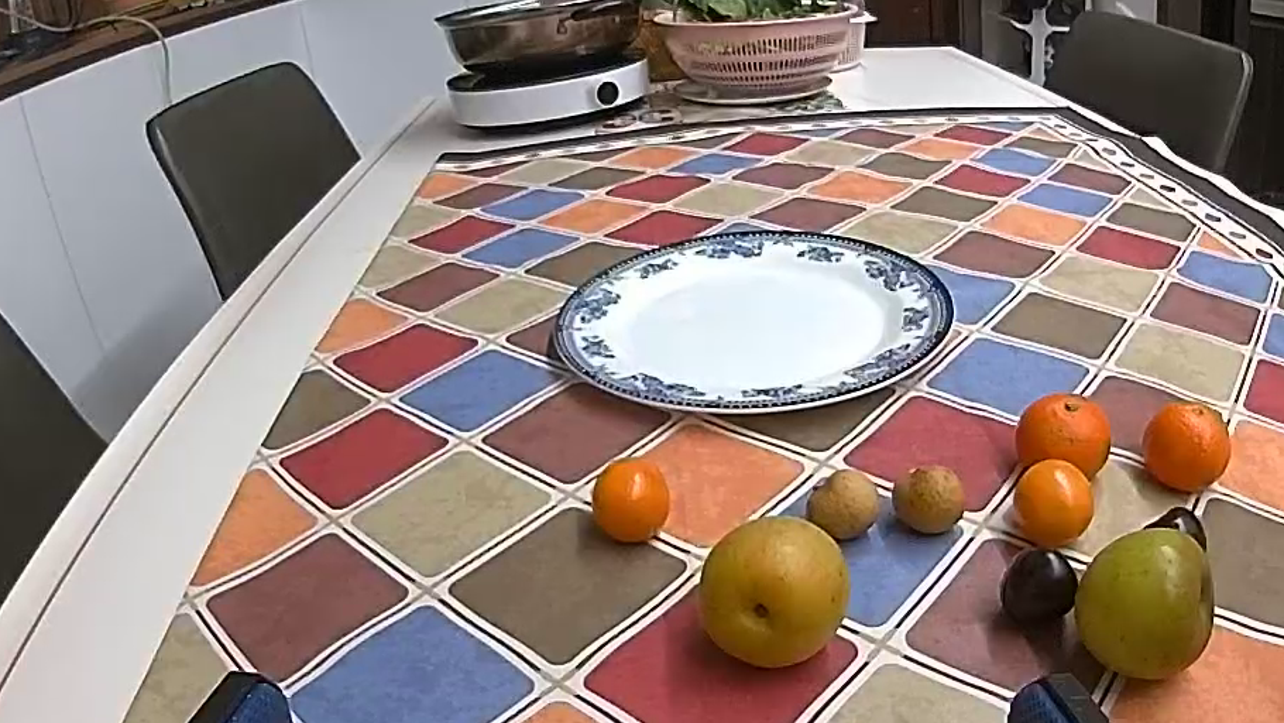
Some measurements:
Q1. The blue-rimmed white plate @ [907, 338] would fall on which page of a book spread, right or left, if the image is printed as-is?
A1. right

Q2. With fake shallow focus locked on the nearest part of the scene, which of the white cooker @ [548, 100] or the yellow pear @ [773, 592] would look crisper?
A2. the yellow pear

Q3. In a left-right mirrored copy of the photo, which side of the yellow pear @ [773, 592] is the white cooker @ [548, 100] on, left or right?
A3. right

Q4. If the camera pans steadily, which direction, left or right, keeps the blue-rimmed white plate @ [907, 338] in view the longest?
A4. right

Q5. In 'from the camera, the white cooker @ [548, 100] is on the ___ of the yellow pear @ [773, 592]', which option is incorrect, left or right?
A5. right

